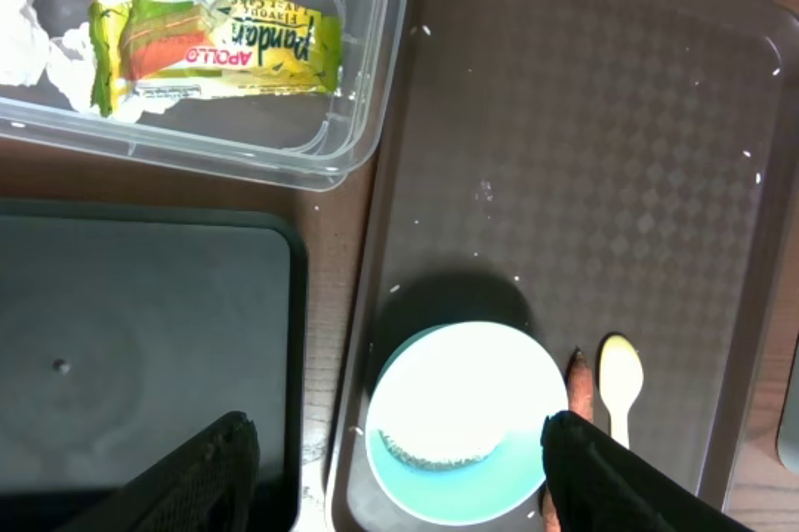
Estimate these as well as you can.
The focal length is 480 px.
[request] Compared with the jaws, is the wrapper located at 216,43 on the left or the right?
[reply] With the gripper as reference, the wrapper located at 216,43 sits to the left.
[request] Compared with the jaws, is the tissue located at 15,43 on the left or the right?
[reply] With the gripper as reference, the tissue located at 15,43 sits to the left.
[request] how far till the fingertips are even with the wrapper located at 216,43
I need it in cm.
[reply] In the pointing direction, the distance still to close between the jaws and the wrapper located at 216,43 is 19.9 cm.
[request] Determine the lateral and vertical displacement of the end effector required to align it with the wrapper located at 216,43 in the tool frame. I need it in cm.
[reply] The in-plane displacement from the gripper axis to the wrapper located at 216,43 amounts to 9.2 cm left and 6.7 cm up.
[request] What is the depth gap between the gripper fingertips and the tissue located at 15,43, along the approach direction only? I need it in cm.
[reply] The forward offset of the tissue located at 15,43 from the gripper's fingertips along the tool axis is 18.4 cm.
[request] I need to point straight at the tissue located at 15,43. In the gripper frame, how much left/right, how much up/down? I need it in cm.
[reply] To line the gripper up with the tissue located at 15,43 in its own frame, it should move 18.5 cm left and 6.8 cm up.
